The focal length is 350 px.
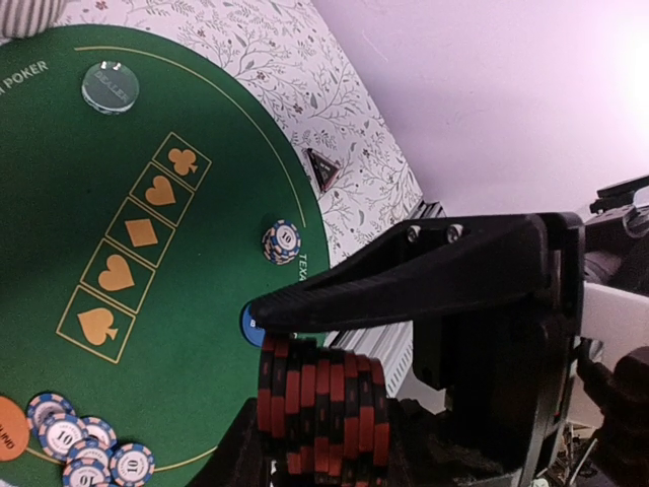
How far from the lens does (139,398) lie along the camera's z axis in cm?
23.3

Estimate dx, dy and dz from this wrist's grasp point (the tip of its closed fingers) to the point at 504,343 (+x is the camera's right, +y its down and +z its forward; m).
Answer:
(0.059, -0.018, 0.004)

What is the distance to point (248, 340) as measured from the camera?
32.5 centimetres

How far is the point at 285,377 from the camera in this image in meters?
0.076

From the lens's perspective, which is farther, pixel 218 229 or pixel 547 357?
pixel 218 229

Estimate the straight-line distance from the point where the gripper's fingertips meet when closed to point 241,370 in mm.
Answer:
243

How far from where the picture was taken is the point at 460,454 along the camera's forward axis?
97 millimetres

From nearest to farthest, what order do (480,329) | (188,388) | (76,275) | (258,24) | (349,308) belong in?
(349,308), (480,329), (76,275), (188,388), (258,24)

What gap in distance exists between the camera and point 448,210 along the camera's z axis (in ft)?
2.579

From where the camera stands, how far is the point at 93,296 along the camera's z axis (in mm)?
231

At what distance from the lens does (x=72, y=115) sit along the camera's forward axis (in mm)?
246

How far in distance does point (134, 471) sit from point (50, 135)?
0.942 feet

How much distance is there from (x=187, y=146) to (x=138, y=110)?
0.066 meters

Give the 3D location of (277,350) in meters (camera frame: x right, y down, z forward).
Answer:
(-0.011, 0.028, 0.082)

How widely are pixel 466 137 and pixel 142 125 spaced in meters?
0.630

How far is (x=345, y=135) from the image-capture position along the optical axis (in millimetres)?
564

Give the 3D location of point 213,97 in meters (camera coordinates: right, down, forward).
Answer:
(-0.129, -0.168, 0.376)

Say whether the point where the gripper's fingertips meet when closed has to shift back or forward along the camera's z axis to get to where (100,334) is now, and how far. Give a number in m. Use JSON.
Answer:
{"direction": "forward", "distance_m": 0.133}

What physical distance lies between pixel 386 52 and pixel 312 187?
1.422ft

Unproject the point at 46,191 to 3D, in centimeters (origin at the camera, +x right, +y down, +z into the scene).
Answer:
(-22.4, -3.9, 21.8)

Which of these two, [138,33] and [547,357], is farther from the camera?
[138,33]

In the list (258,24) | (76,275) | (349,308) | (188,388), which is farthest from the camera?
(258,24)

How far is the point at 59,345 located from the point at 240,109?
33.1 cm

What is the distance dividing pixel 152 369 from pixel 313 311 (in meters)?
0.236

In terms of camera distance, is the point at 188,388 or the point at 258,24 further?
the point at 258,24

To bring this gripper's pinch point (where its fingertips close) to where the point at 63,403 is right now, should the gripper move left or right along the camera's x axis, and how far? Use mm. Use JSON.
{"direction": "left", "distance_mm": 189}

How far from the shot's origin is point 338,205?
1.626 feet
